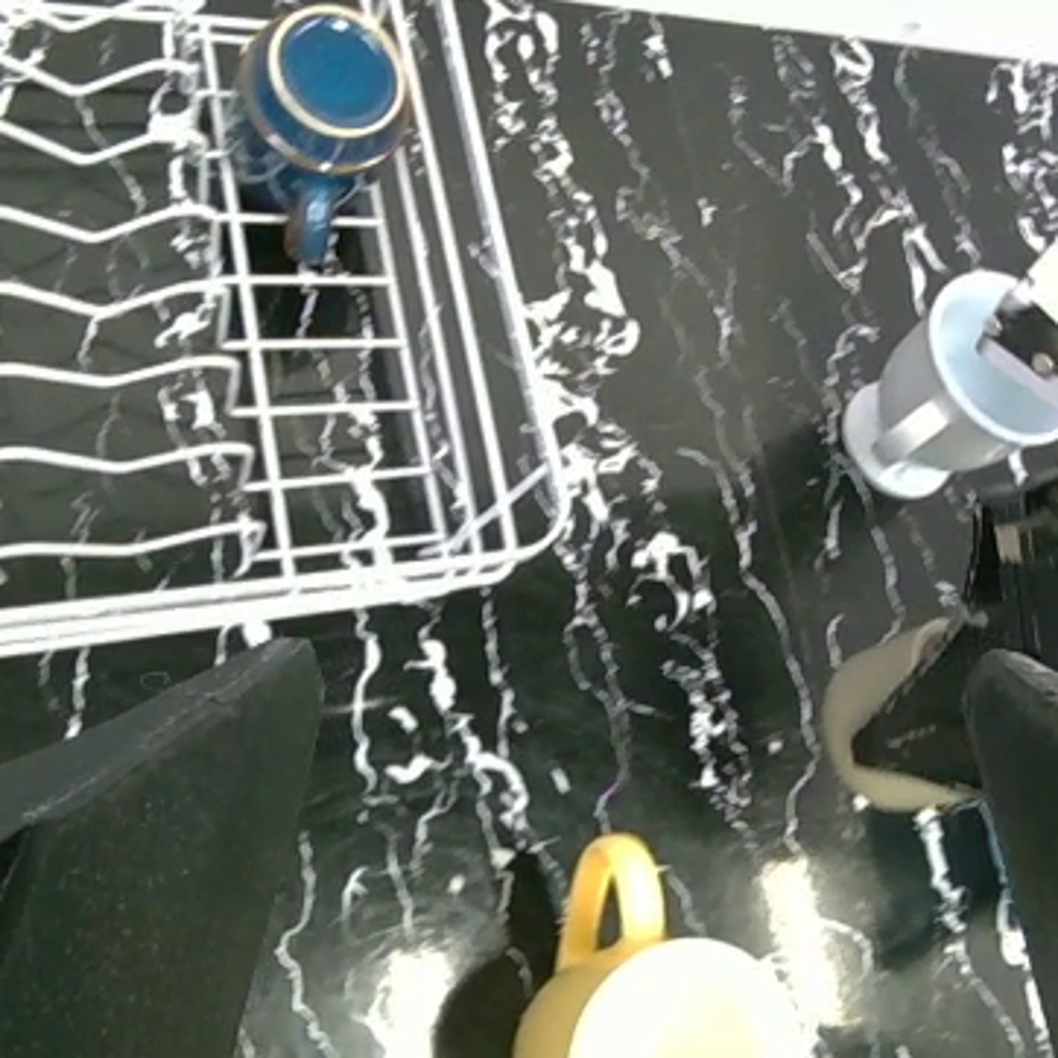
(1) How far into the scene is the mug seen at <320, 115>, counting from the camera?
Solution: Approximately 0.42 m.
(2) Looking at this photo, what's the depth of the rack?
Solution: Approximately 0.44 m.
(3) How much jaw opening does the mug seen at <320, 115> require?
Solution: Approximately 0.06 m.
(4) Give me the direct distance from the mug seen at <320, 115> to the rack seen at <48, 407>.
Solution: Approximately 0.16 m.
